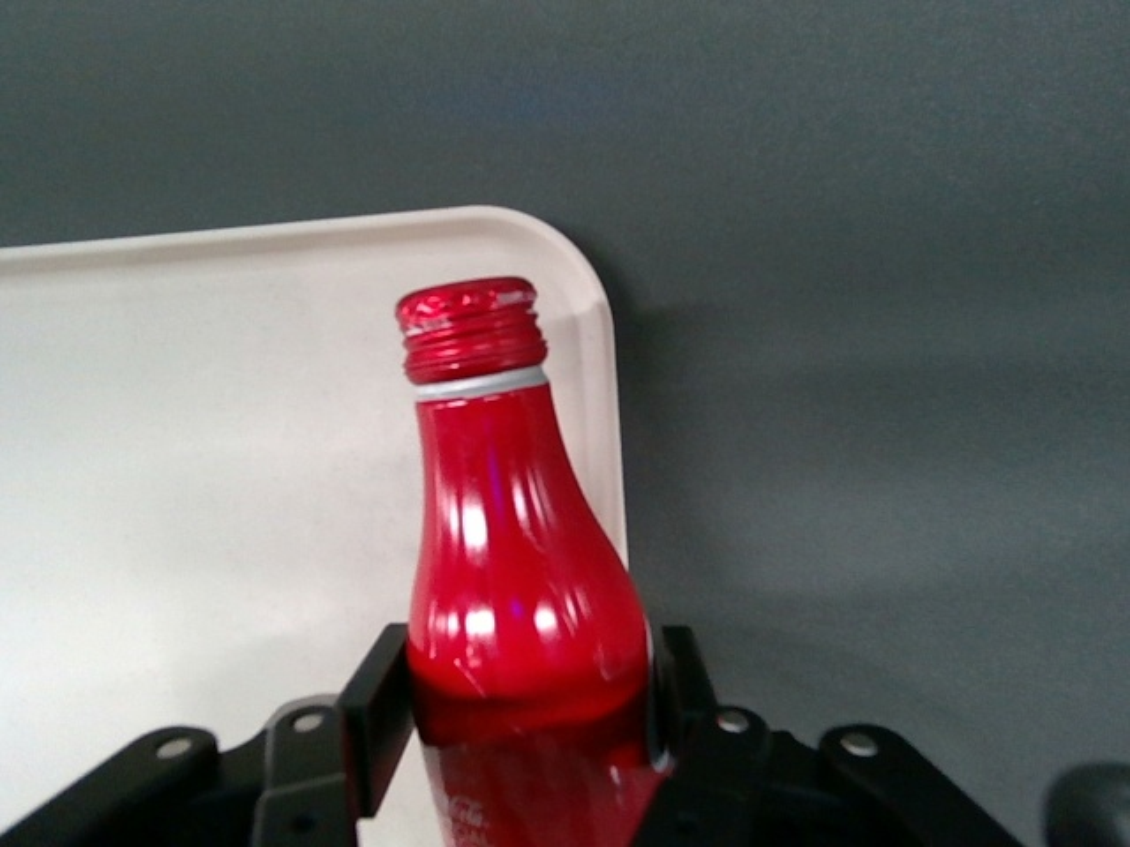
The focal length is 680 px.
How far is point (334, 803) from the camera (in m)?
0.080
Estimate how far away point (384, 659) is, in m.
0.131
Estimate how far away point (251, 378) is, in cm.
19.1
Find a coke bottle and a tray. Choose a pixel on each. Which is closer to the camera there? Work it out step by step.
Coke bottle: at (527, 625), depth ≈ 11.8 cm
Tray: at (209, 459), depth ≈ 19.3 cm
Depths: 11.8 < 19.3
Closer to the camera: coke bottle
